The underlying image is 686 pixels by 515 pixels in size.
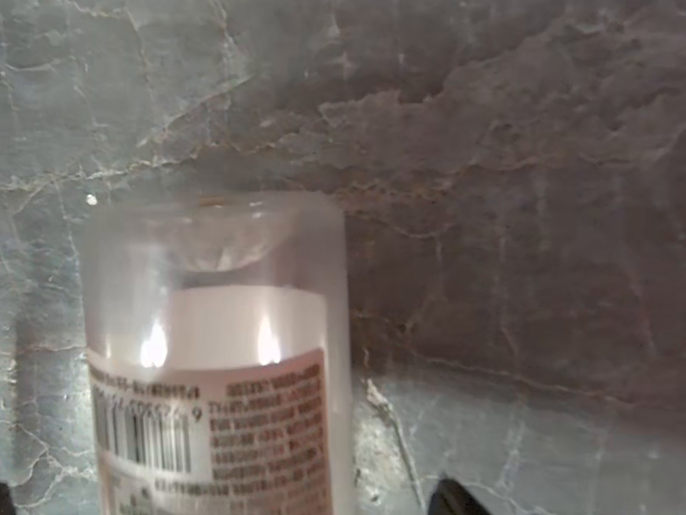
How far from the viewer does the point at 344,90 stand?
13.9cm

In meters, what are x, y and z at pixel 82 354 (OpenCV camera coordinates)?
(-0.080, 0.028, 0.150)

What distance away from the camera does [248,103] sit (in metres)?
0.139

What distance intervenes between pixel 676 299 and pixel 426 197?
0.061m

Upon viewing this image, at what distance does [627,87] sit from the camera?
141 mm

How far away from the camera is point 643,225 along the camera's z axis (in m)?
0.146

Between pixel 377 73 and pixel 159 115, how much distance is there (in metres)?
0.060

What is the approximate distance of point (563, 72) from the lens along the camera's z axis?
0.140 meters

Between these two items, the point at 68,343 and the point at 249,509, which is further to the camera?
the point at 68,343

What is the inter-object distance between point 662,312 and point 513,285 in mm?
33

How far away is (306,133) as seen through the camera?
0.141 meters

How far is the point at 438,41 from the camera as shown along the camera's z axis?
13.8 cm

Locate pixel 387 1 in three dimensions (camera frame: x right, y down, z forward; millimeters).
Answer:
(10, -60, 136)

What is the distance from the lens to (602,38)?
5.48 inches

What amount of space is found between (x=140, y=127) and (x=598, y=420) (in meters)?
0.138

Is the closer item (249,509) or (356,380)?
(249,509)

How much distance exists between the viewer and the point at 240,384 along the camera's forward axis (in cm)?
9.1

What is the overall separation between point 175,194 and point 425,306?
73mm

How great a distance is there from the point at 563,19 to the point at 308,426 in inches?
4.22

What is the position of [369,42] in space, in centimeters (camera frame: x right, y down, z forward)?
(0.6, -5.1, 13.8)

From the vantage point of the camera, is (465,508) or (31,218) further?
(31,218)
